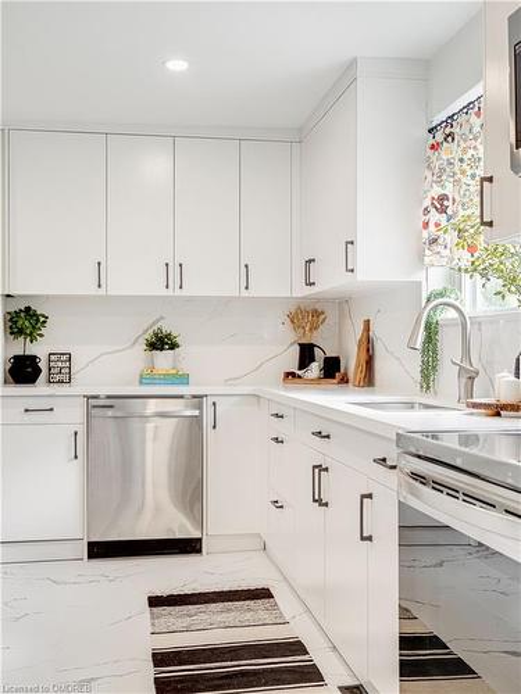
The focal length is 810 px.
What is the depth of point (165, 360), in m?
4.781
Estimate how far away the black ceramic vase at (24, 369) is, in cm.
464.1
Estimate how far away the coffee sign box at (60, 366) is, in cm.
480.9
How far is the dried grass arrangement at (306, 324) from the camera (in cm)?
502.3
